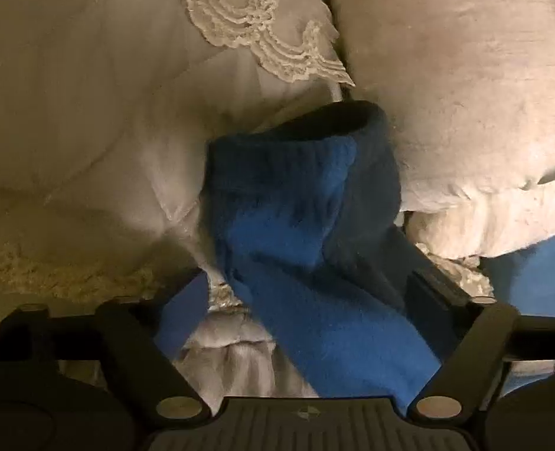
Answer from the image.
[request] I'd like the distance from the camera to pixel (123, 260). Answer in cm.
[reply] 12.8
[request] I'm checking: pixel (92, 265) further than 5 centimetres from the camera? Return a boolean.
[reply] True
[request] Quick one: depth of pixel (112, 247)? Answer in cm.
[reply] 12.4
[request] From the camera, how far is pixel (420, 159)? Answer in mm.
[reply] 212
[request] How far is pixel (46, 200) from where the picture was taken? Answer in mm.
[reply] 106
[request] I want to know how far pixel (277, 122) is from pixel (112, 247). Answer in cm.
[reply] 9.4
